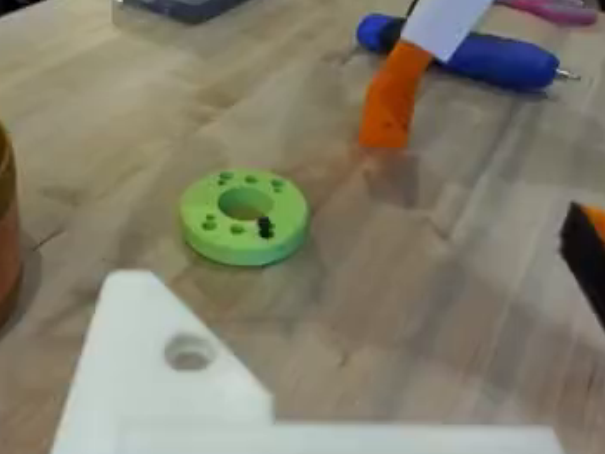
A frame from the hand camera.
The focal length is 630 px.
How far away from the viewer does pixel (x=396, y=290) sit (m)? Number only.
0.411
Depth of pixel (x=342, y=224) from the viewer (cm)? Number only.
45.7
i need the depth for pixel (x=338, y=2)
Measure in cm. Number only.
79.7
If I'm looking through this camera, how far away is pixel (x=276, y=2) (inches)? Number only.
30.7
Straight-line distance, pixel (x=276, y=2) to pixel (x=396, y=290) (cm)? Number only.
49.7
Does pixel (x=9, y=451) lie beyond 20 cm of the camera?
yes
